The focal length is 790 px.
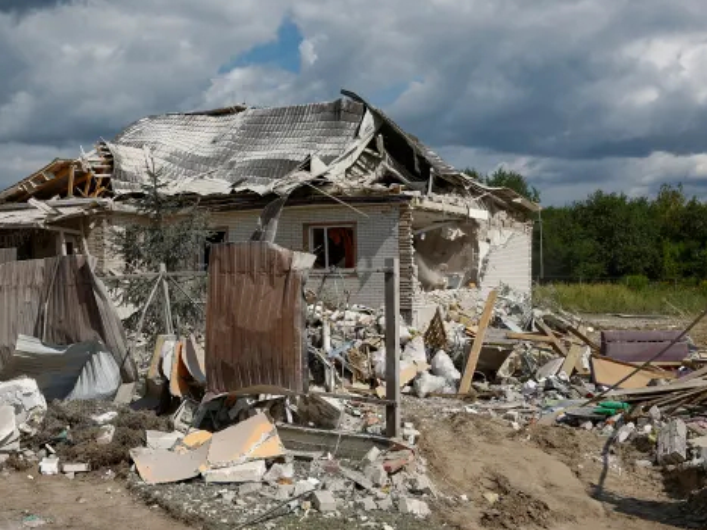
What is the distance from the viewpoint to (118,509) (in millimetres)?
5883

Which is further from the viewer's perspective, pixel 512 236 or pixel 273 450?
pixel 512 236

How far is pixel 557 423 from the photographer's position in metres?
9.88

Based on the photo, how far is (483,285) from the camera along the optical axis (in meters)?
19.0

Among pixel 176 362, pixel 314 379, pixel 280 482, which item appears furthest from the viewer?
pixel 314 379

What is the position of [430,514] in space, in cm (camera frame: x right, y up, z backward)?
(57, -186, -592)

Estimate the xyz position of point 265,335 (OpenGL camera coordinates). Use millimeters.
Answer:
(-822, -656, -7282)

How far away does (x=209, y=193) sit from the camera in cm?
1565

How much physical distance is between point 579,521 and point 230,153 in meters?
15.1

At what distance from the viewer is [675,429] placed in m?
8.42

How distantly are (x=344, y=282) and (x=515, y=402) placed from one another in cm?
547

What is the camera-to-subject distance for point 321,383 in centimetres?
956

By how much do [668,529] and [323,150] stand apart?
13.3 m

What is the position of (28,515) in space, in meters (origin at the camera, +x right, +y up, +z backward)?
(-2.41, -1.85, -5.65)

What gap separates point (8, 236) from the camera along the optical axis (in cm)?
1793

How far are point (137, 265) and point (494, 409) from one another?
5.19 m

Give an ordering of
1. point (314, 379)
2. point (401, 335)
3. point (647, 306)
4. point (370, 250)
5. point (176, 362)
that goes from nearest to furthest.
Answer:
point (176, 362) < point (314, 379) < point (401, 335) < point (370, 250) < point (647, 306)

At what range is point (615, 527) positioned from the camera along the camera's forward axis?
6.41 meters

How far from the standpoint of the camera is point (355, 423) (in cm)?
835

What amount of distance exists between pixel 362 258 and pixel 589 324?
739 cm

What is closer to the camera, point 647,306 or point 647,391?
point 647,391

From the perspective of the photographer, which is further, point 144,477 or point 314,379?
point 314,379

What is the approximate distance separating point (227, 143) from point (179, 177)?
2.37 meters
